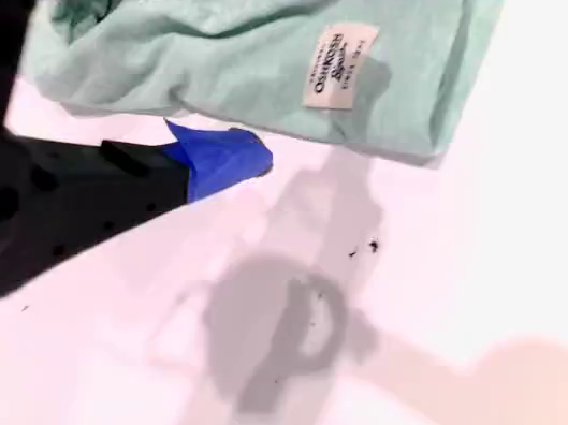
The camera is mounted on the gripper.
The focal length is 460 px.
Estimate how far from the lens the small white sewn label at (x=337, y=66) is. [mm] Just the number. 139
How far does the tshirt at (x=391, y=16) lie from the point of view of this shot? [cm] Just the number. 13.3
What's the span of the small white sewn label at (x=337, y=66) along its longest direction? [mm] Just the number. 29
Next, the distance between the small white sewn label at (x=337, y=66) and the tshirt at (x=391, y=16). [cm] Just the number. 2.1
